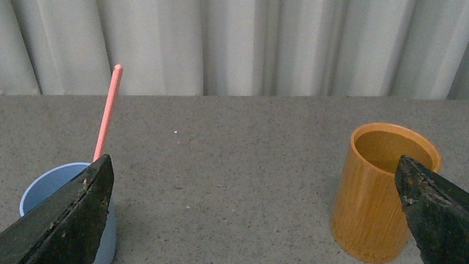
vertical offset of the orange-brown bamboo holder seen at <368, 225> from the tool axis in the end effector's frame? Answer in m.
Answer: 0.225 metres down
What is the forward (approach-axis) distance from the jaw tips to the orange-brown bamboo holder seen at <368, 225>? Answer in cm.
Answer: 15.4 centimetres
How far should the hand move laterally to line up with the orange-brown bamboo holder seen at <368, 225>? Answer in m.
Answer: 0.142 metres right
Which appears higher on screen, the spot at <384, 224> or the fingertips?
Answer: the fingertips
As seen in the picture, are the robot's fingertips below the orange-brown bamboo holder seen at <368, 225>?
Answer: no
